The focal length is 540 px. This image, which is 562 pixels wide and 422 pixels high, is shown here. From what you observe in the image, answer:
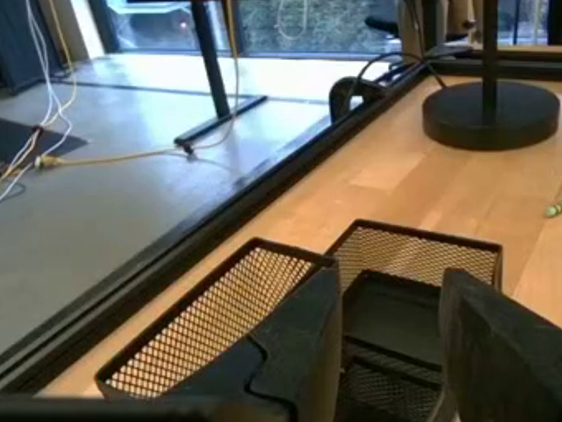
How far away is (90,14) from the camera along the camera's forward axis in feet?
15.039

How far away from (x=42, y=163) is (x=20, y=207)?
0.490 m

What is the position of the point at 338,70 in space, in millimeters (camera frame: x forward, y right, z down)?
(3553, 388, -941)

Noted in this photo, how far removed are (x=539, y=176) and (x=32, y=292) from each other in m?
1.877

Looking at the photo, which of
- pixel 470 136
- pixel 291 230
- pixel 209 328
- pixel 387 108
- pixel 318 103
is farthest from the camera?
pixel 318 103

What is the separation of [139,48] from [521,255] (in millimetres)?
4662

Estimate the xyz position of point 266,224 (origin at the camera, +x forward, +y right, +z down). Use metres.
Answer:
(0.491, -0.011, 0.012)

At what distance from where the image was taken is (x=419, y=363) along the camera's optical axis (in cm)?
31.8

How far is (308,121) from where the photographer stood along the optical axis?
293.0 centimetres

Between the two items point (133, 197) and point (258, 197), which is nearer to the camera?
point (258, 197)

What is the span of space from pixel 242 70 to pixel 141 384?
12.231ft

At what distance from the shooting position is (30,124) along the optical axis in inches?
141.99

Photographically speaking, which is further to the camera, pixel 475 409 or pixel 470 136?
pixel 470 136

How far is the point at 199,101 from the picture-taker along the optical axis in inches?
136.75

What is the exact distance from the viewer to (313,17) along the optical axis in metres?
3.578

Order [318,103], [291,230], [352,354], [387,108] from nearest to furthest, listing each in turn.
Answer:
[352,354]
[291,230]
[387,108]
[318,103]

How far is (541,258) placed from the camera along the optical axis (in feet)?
1.244

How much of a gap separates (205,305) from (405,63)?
540 mm

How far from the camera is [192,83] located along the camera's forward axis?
387.3 centimetres

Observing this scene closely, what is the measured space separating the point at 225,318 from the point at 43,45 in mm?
4758

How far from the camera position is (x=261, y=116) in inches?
121.53

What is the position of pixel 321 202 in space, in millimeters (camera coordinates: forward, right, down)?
(507, 40, -8)
